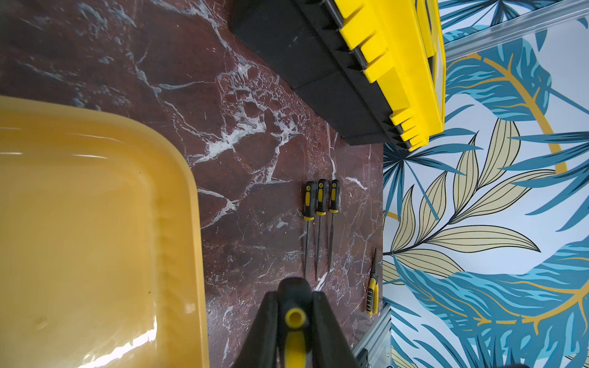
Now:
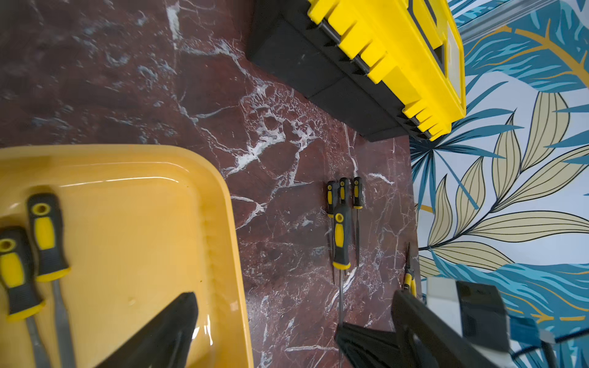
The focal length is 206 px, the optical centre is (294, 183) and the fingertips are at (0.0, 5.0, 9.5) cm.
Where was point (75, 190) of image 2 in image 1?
out of view
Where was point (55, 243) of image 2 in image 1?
out of view
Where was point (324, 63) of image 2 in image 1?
[317, 51]
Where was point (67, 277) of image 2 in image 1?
out of view
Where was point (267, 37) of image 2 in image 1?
[257, 7]
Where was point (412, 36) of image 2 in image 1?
[415, 37]
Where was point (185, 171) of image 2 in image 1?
[138, 153]
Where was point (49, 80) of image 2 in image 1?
out of view
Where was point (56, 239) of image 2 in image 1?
out of view
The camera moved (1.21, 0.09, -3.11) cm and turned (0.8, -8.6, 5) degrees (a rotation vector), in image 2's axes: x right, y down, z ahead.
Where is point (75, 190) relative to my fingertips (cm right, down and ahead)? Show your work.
In image 1: out of view, so can't triangulate
Estimated depth ~ 17.2 cm
Right of the camera = (x - centre x) * depth / focal length = (75 - 294) * 17.2 / 206 = -18.3 cm
Down from the camera = (y - centre y) * depth / focal length = (190 - 183) * 17.2 / 206 = 0.6 cm
From the fingertips = (right, down, depth) - fingertips = (-18.3, 0.6, 17.2) - (0.0, 5.0, 9.5) = (-18.3, -4.4, 7.7) cm
Between the fingers? no
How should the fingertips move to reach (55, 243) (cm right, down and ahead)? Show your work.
In image 1: out of view, so can't triangulate
Estimated depth ~ 15.6 cm
Right of the camera ~ -18.1 cm
Down from the camera ~ 4.3 cm
From the fingertips = (right, down, depth) - fingertips = (-18.1, 4.3, 15.6) - (0.0, 5.0, 9.5) = (-18.1, -0.7, 6.1) cm
Between the fingers? no
